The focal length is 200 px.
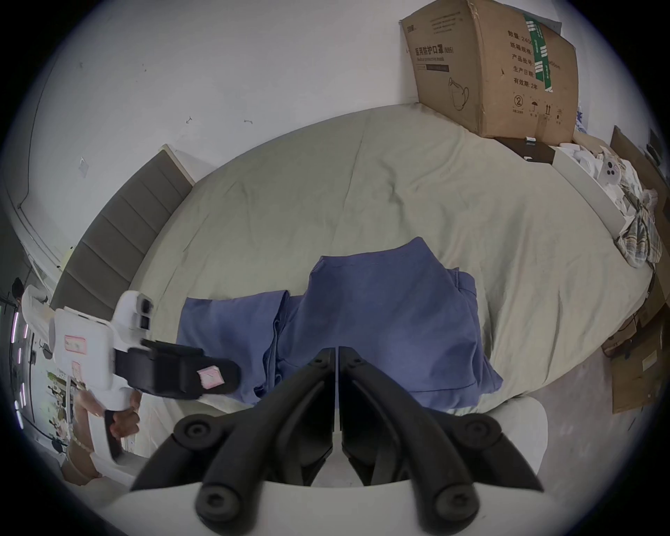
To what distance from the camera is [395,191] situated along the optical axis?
0.338m

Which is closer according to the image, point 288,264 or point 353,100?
point 288,264

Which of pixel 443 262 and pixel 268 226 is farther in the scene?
pixel 268 226

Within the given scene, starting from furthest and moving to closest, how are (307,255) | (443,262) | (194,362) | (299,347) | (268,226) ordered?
(268,226) > (307,255) > (443,262) > (299,347) > (194,362)

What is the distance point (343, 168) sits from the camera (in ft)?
1.458

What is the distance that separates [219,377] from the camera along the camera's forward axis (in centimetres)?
14.4

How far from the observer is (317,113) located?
2.735 ft

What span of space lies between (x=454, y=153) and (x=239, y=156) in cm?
107.8

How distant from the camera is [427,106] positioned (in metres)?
0.666

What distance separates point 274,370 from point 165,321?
1.199 feet

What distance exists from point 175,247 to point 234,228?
0.313 m

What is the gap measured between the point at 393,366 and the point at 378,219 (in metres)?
0.222

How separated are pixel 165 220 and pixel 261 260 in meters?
1.001

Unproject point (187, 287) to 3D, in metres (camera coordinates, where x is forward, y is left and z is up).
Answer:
(0.378, 0.342, -0.044)

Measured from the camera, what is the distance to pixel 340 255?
290mm

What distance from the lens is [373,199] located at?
343mm

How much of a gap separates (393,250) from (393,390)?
215 mm

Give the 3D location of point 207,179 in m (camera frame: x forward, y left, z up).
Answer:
(0.944, 0.760, 0.529)

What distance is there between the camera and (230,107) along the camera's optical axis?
74.2 cm

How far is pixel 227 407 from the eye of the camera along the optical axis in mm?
206

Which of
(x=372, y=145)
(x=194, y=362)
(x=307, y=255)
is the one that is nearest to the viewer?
(x=194, y=362)

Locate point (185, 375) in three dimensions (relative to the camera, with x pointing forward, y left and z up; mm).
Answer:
(119, 126, -90)

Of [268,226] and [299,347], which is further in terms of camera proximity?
[268,226]
